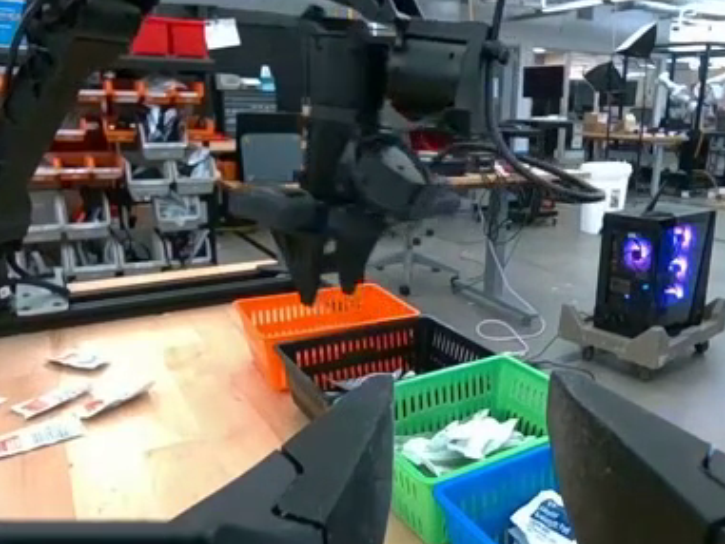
lens-to-point at (465, 58) distance: 41.9 cm
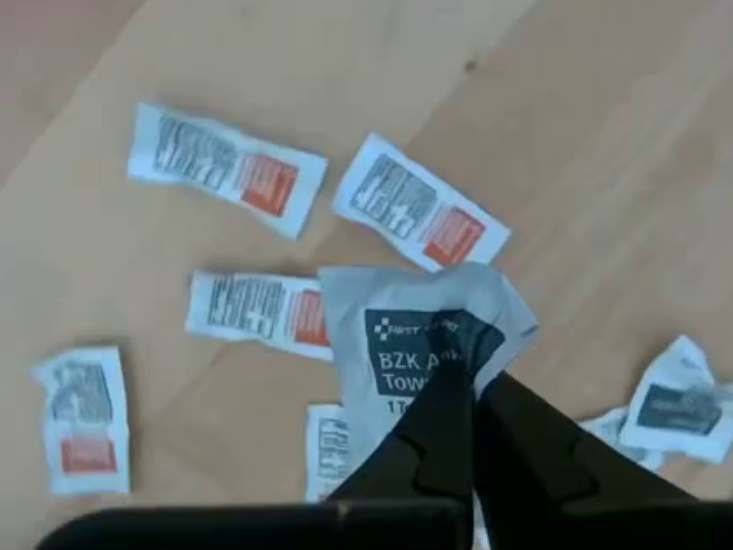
lens-to-point at (307, 122) distance: 19.5 cm
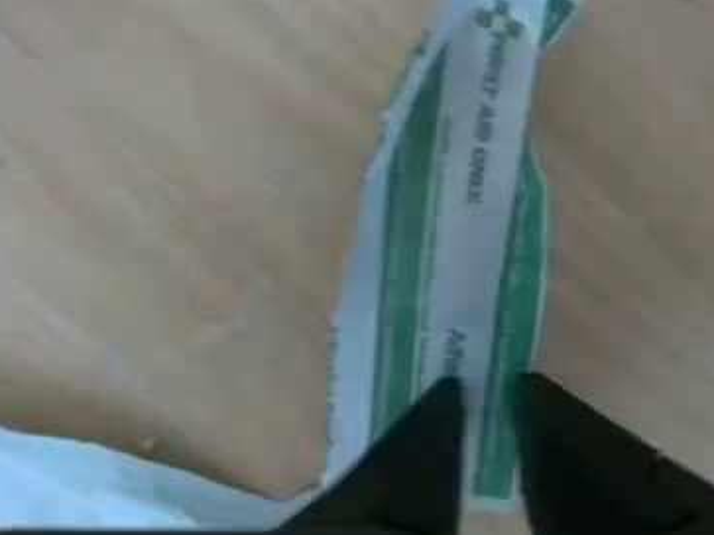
lens-to-point at (231, 148) distance: 9.7 cm
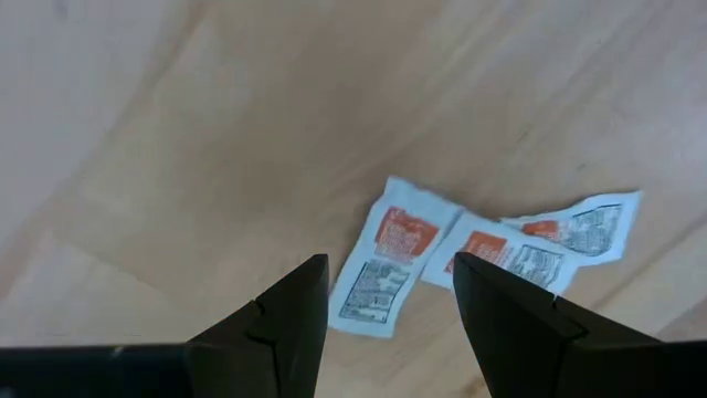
lens-to-point at (306, 58) distance: 10.2 cm
